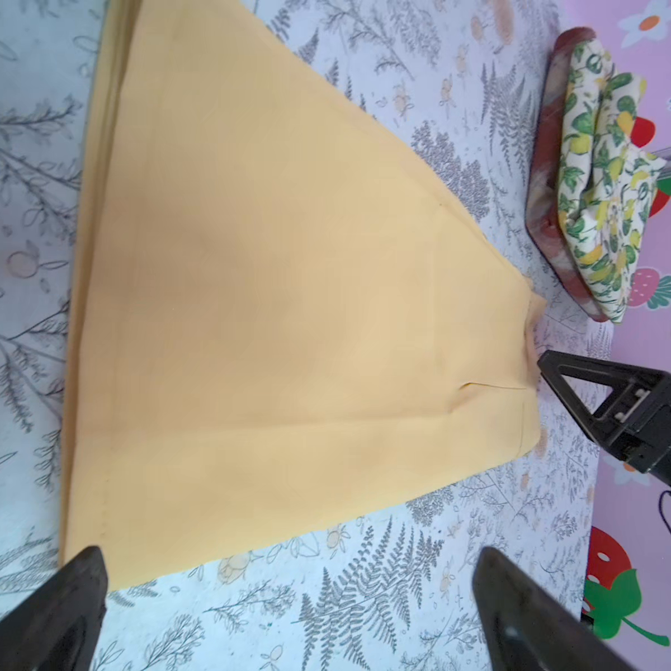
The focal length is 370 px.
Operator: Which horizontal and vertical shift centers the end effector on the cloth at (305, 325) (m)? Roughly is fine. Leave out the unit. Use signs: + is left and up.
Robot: [-0.01, 0.01]
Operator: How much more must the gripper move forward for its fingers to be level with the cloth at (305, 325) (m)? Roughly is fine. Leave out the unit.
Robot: 0.13
